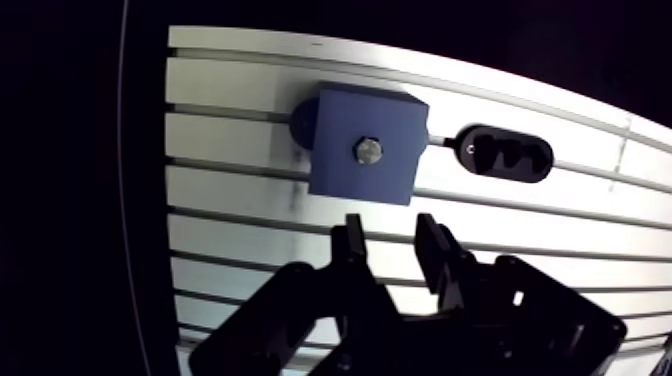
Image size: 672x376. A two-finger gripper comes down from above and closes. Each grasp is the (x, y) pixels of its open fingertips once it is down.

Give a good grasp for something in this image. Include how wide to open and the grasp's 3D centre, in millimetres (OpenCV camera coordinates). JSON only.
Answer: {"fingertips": [[499, 188], [514, 127]], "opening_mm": 59, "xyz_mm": [170, -31, 321]}

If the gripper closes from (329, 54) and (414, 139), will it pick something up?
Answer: No

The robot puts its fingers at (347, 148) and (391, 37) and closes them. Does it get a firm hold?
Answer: No

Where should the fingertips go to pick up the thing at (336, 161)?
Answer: [[308, 97], [427, 101]]

